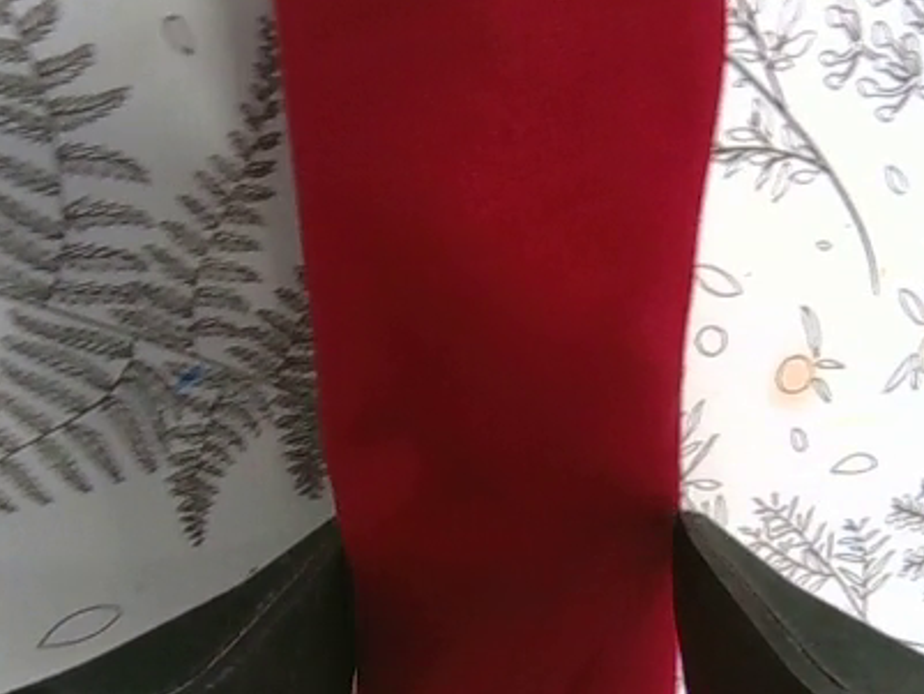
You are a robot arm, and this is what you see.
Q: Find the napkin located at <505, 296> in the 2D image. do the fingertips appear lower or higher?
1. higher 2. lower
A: 2
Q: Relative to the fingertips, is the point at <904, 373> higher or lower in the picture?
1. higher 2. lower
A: 1
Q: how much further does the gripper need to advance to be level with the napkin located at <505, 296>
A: 0.016 metres.
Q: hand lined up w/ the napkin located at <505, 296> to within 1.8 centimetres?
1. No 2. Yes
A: 1
